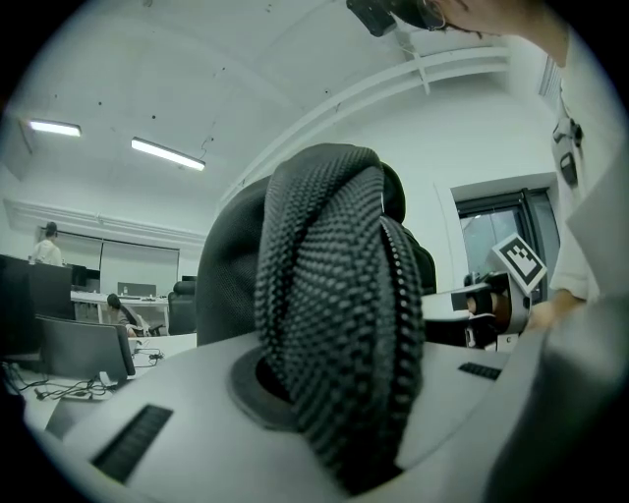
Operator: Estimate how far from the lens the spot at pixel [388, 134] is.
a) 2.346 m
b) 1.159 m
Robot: b
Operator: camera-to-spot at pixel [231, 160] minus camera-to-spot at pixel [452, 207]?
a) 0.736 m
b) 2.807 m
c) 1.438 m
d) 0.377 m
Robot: c
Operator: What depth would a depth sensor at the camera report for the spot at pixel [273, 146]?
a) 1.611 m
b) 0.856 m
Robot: a
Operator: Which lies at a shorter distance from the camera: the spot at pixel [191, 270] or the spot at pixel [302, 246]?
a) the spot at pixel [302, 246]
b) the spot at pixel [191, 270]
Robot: a
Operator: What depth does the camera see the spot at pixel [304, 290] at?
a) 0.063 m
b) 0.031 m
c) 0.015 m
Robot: a
